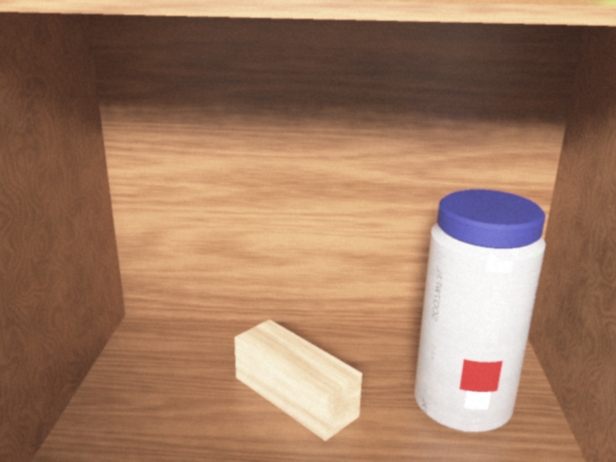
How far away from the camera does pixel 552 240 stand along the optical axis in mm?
448

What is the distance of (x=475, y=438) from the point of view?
0.39 meters

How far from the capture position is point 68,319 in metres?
0.41

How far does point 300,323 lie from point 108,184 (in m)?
0.19

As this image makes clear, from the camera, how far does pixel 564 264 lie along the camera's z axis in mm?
423

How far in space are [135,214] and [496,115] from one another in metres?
0.28

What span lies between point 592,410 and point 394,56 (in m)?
0.26

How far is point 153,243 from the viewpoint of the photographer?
49.1cm

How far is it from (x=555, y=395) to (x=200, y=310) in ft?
0.93

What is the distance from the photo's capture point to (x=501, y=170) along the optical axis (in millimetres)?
448

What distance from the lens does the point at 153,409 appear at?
0.41 metres

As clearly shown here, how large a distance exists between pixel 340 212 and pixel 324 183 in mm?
26

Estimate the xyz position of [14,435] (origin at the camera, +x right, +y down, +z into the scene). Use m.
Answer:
(-0.168, 0.117, 0.348)

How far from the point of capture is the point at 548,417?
0.41 m

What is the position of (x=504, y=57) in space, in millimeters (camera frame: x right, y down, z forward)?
(135, -119, 416)

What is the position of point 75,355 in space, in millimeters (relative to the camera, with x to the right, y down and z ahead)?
(-163, 87, 424)

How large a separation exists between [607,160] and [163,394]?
12.91 inches

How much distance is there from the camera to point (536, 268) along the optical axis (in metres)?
0.35
